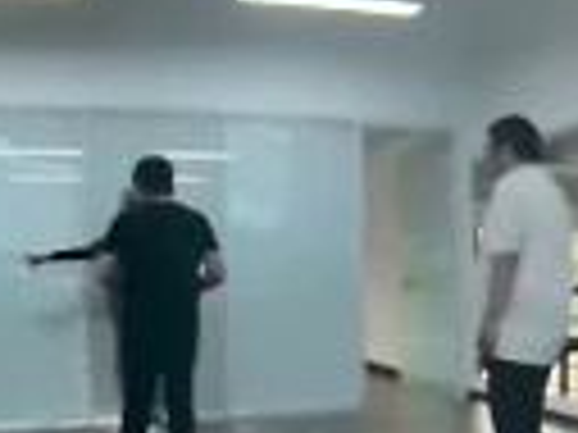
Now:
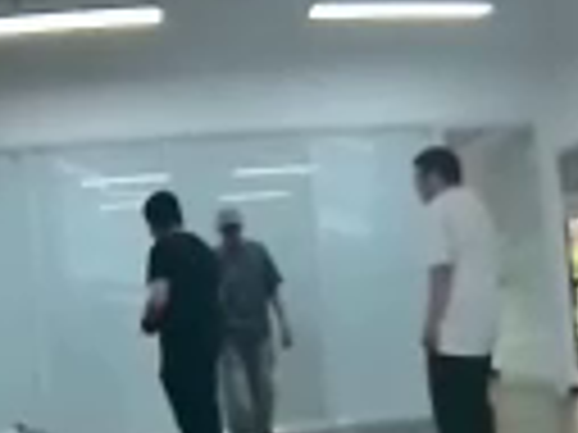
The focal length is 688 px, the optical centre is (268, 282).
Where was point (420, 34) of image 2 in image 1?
[347, 28]
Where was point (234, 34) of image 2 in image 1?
[158, 9]
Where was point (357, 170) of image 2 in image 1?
[271, 161]
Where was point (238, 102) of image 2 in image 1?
[157, 80]
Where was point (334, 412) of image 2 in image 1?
[231, 402]
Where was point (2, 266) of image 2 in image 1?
out of view
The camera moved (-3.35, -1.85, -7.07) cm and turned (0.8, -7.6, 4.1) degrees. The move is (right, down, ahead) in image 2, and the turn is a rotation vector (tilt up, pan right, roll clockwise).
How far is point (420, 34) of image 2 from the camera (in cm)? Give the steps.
Match in image 1: (347, 28)
Lens distortion: too large to triangulate
Depth: about 478.2 cm
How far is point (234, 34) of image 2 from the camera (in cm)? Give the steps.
Match in image 1: (158, 9)
Lens distortion: too large to triangulate
Depth: about 457.5 cm
